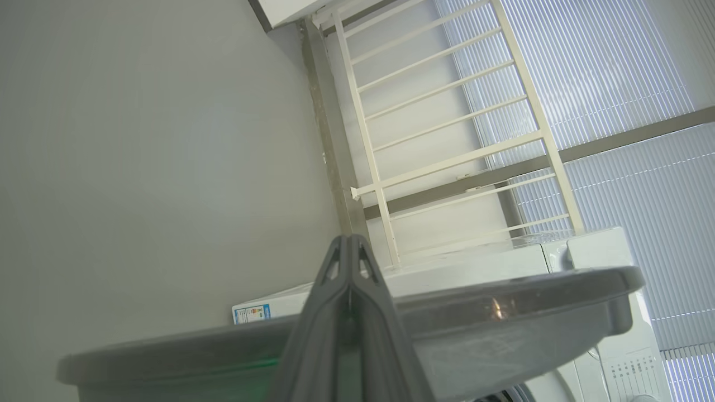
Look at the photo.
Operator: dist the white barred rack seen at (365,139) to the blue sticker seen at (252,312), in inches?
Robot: 35.3
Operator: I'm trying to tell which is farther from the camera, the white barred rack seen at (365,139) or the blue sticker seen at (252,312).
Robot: white barred rack
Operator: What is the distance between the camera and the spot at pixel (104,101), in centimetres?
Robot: 50.7
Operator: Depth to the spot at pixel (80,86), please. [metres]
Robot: 0.474
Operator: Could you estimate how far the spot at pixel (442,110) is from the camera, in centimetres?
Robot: 119.7
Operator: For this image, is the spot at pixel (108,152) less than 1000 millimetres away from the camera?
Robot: yes
